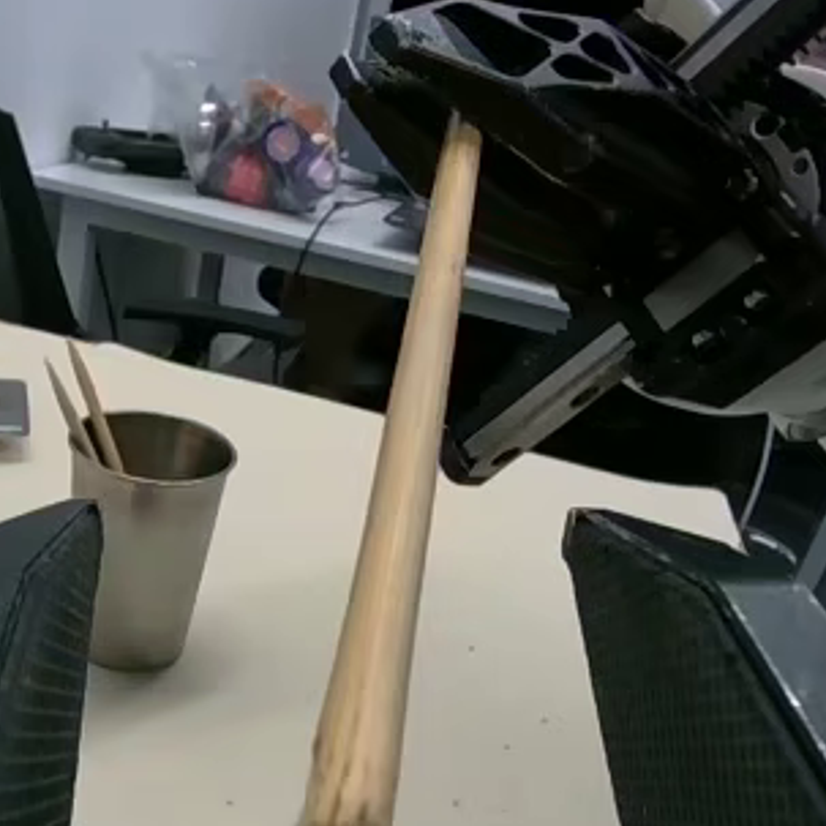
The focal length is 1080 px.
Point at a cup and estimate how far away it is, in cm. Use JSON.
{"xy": [162, 505], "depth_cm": 38.4}
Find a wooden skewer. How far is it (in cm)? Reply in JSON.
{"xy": [344, 824], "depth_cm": 7.0}
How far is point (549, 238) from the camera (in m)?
0.195
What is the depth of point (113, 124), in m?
1.617
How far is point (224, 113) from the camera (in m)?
1.641
